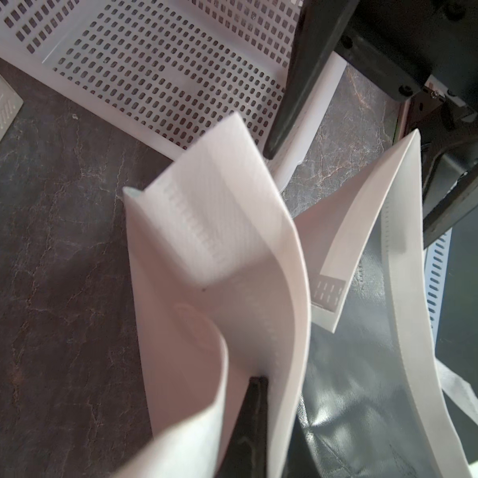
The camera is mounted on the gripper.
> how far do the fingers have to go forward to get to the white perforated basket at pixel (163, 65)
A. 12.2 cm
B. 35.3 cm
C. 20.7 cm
B.
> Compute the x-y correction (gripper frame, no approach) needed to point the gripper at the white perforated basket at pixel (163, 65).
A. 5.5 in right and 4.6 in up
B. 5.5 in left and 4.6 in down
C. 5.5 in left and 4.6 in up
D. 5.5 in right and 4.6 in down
C.
